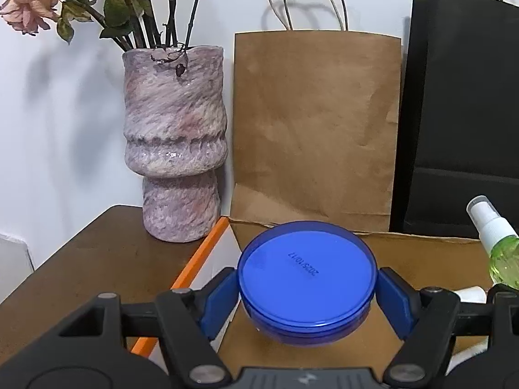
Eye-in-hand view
Question: Which is the more compact object in reality, the pink vase near (174, 132) or the blue round tin near (306, 276)?
Answer: The blue round tin.

Question: For the pink vase near (174, 132) to end up at the brown paper bag near (316, 97), does it shift right or left?
Answer: Right.

Question: If the robot picked up the pink vase near (174, 132), would it need to carry it left or right to reach the blue round tin near (306, 276)?
Answer: Right.

